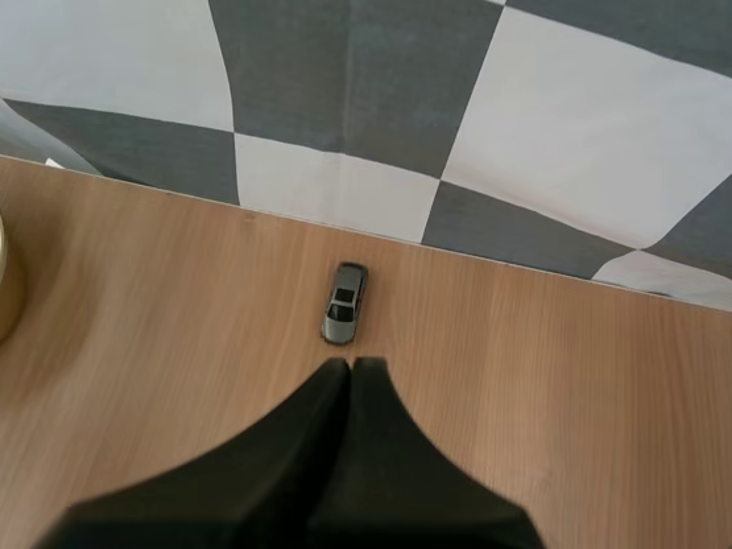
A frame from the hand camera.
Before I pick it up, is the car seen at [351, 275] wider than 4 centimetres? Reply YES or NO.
NO
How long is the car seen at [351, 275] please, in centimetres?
Around 6.3 centimetres long.
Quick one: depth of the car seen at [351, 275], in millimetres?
That's 406 millimetres.
